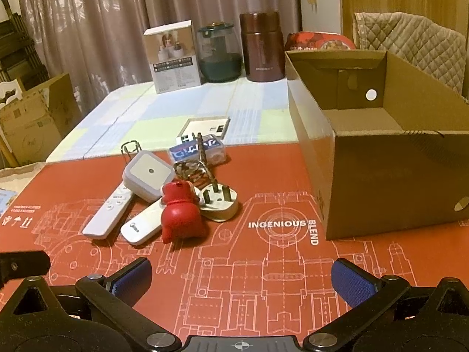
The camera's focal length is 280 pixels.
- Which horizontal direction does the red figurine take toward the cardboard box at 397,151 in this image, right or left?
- right
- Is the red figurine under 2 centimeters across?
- nope
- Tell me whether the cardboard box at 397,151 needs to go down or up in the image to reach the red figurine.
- down
